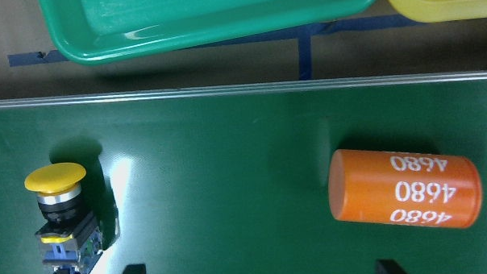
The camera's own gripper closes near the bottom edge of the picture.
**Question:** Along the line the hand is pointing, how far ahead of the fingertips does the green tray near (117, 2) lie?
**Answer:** 0.153 m or so.

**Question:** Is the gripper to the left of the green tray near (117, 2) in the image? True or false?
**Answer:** False.

